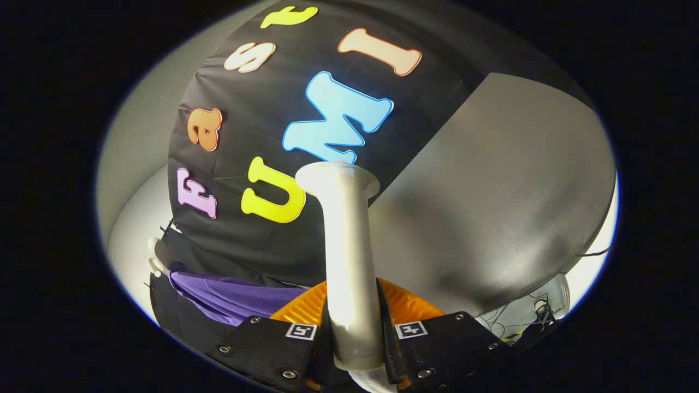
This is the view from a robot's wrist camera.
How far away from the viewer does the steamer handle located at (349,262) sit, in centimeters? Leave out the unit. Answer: 10.9
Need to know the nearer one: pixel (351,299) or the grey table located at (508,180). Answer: pixel (351,299)
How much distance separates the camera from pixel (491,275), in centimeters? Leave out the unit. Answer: 14.4
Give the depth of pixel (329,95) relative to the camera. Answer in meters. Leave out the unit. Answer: 0.507
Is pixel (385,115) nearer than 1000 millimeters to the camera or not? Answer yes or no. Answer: yes
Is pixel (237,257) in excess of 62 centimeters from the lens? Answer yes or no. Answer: yes
